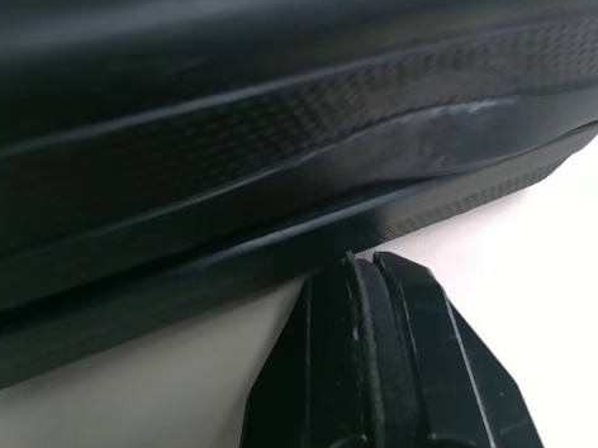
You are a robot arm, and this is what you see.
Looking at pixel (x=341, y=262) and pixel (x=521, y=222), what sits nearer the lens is pixel (x=341, y=262).
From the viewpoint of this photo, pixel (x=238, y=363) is 3.5 in away.
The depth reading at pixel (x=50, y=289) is 2.5 in.
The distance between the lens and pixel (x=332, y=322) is 2.6 in.
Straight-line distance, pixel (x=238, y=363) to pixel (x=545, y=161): 2.7 in.
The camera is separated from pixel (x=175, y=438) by 3.3 in.
